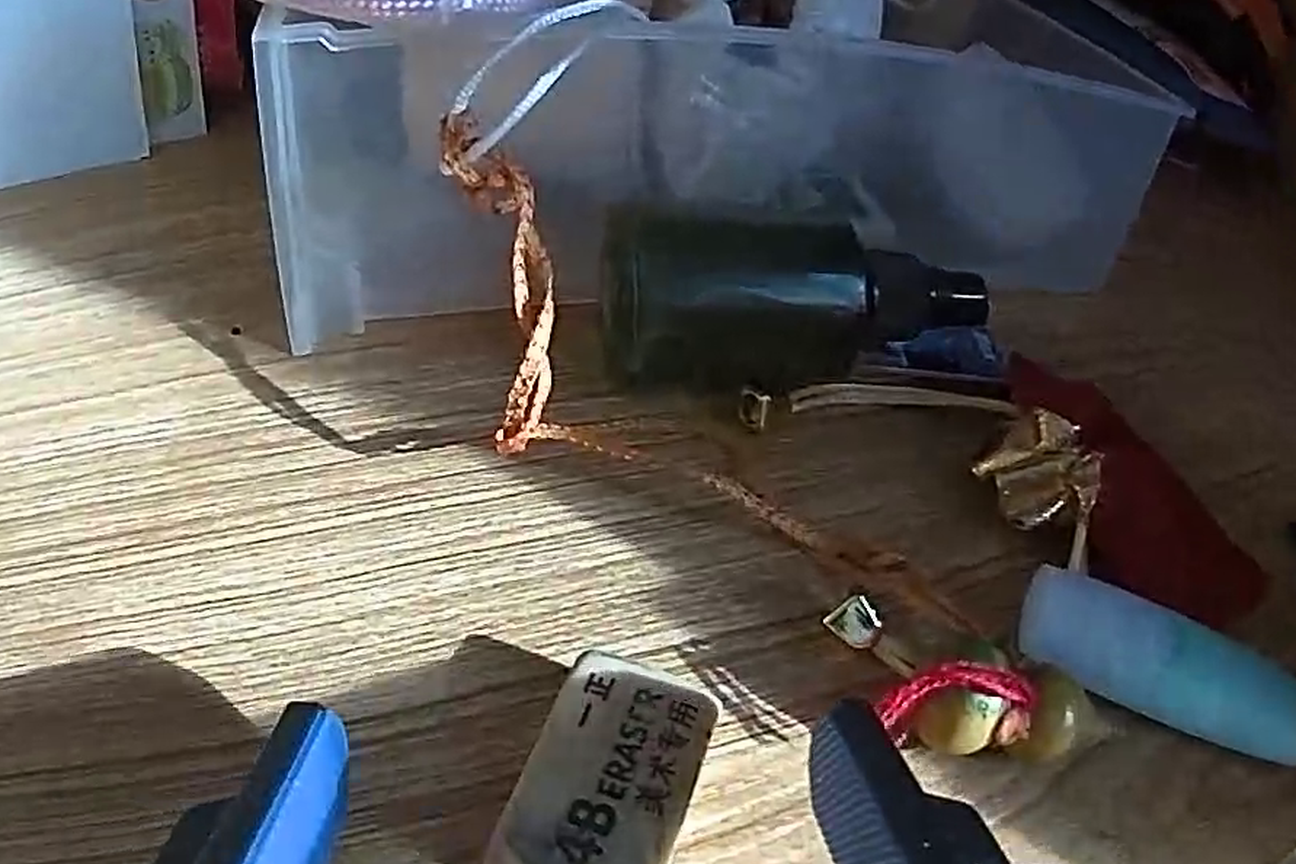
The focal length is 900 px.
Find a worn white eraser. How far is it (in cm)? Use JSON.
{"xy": [605, 809], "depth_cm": 11.5}
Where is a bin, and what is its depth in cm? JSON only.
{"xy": [729, 162], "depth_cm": 19.4}
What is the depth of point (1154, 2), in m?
0.344
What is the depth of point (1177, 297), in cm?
26.3
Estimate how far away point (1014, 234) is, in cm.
23.0
